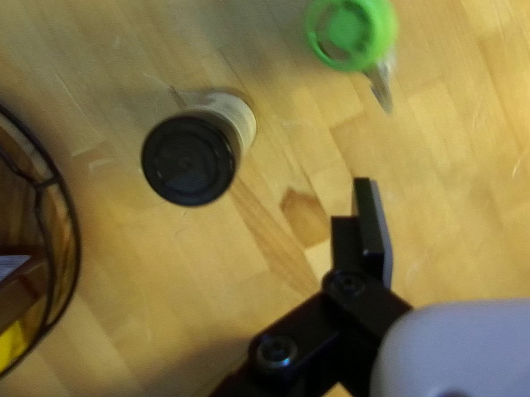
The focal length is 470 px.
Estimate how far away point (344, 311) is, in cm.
9.8
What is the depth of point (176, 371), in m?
0.379
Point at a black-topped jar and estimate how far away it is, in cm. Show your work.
Pixel: (199, 142)
Opposite edges: (178, 113), (227, 188)
Apparent size = √((227 - 178)² + (188 - 113)²) = 90 px
Actual size ≈ 4.2 cm
Depth = focal length · actual size / apparent size = 470 · 4.2 / 90 = 21.9 cm
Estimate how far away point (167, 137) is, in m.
0.218
